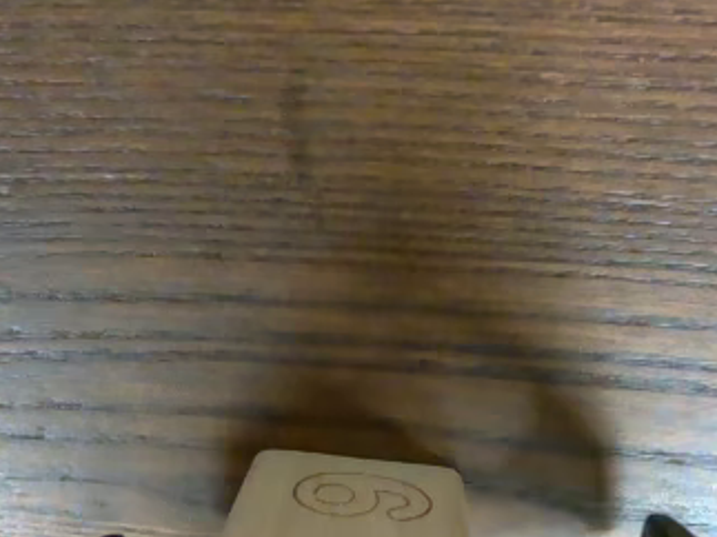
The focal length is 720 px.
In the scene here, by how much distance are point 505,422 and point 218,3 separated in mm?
67

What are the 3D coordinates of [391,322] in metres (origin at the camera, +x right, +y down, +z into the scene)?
(0.005, 0.008, 0.099)

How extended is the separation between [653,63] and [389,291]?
0.044 meters

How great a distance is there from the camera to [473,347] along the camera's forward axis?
0.323 feet

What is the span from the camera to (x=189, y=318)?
0.330 feet

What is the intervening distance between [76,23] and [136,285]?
0.113 feet

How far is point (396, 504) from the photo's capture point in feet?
0.298

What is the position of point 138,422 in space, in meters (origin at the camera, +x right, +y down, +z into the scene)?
(-0.032, 0.023, 0.104)

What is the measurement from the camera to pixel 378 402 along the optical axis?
0.101m

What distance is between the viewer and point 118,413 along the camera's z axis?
104 millimetres

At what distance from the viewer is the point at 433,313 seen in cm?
9.8

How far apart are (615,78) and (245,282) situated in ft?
0.179

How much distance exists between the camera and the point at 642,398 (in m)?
0.098

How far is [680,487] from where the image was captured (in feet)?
0.328

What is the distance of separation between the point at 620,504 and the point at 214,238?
69mm

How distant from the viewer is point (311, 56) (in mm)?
93

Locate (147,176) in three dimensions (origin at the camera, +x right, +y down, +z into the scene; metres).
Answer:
(-0.028, -0.012, 0.097)
